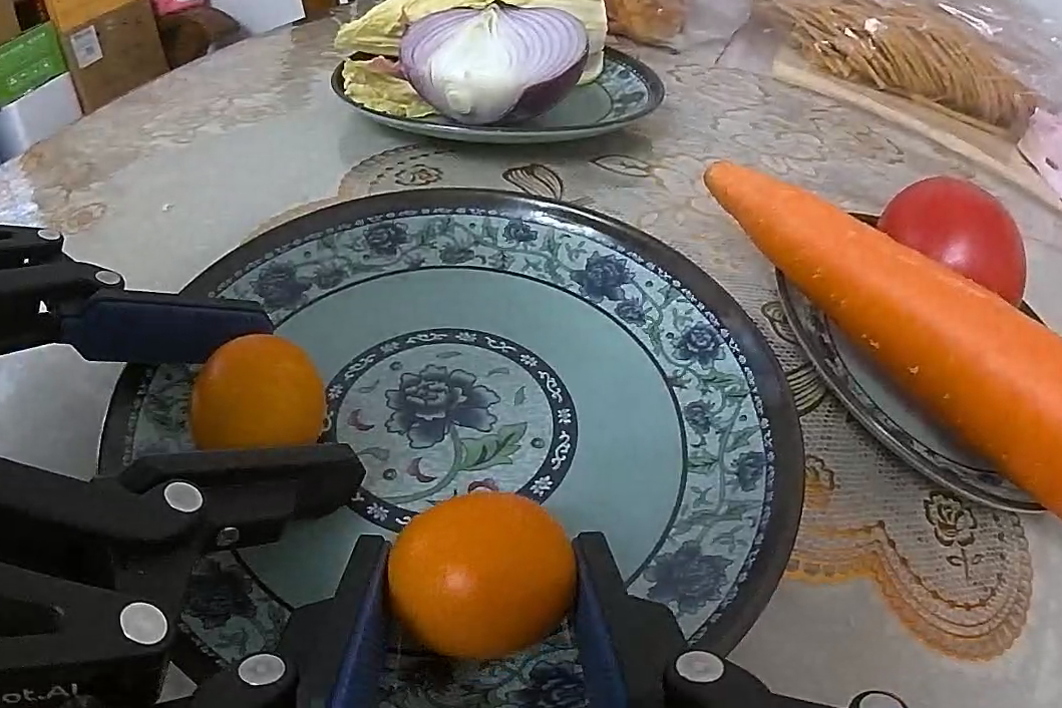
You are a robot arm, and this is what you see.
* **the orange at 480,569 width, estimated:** 33 millimetres
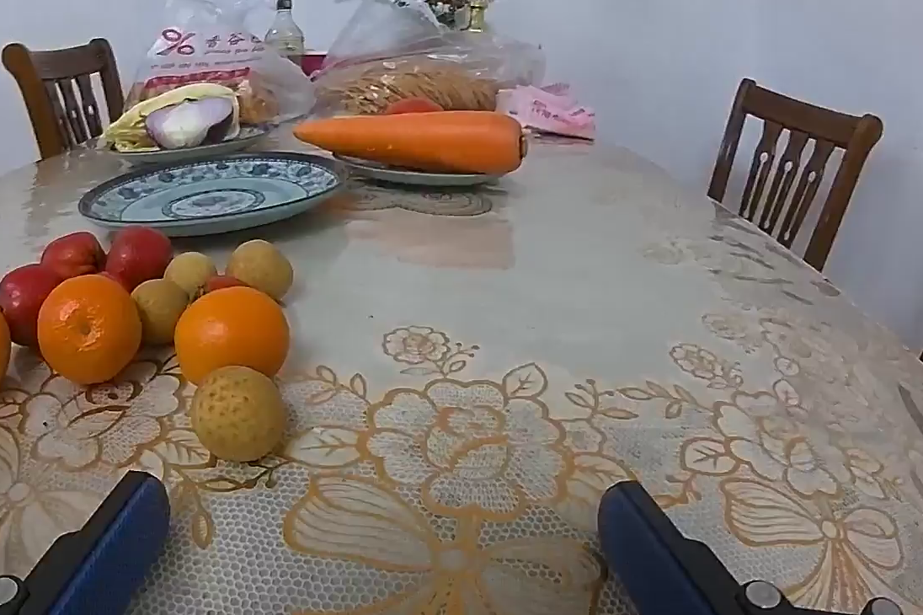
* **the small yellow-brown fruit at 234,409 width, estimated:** 24 millimetres
